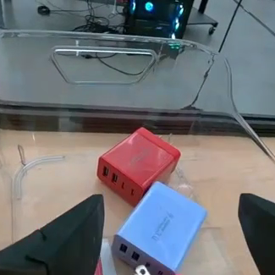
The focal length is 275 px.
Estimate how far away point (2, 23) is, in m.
2.196
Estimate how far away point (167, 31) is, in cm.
220.8
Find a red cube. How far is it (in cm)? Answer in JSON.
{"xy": [139, 161], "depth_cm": 22.6}
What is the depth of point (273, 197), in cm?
26.7
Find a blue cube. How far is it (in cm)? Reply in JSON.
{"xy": [160, 223], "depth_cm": 18.7}
